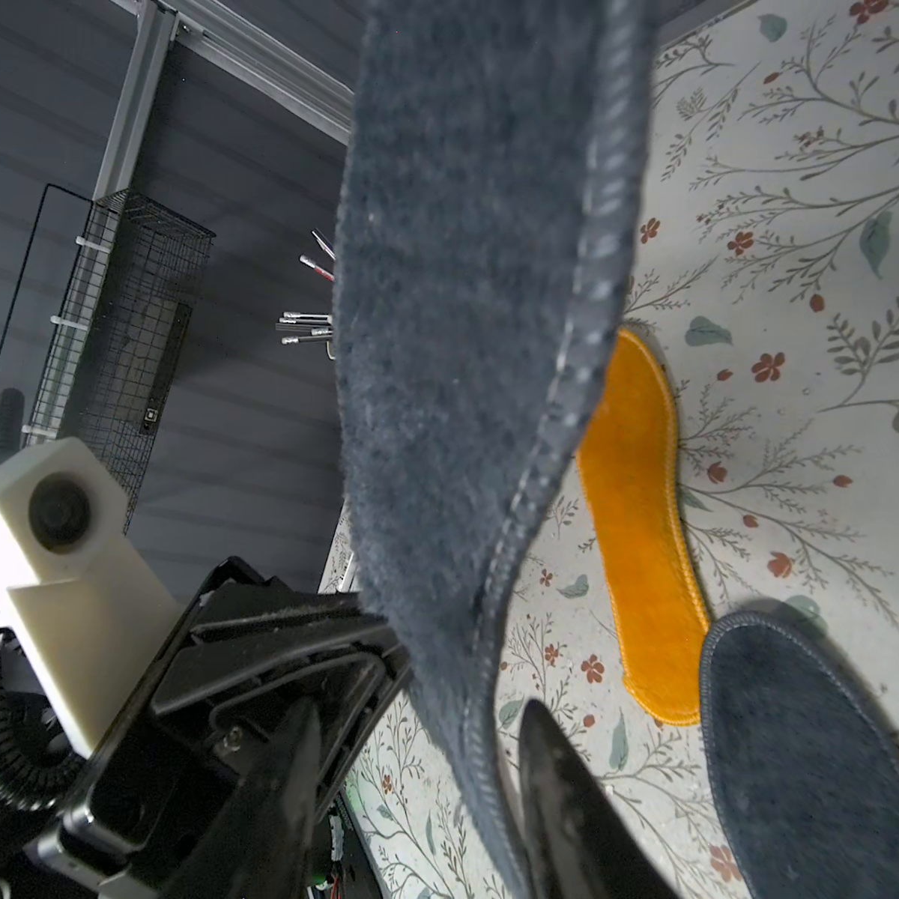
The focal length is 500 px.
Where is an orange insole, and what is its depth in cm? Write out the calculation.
Pixel: (631, 438)
Edges: (597, 537), (680, 523)
Size in pixels = sqrt((680 - 597)^2 + (537 - 523)^2) = 84 px
True size ≈ 5.2 cm
Distance from the camera = focal length * true size / size in pixels = 500 * 5.2 / 84 = 31.0 cm
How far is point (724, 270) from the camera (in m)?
0.313
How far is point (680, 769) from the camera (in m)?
0.270
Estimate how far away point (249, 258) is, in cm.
69.4
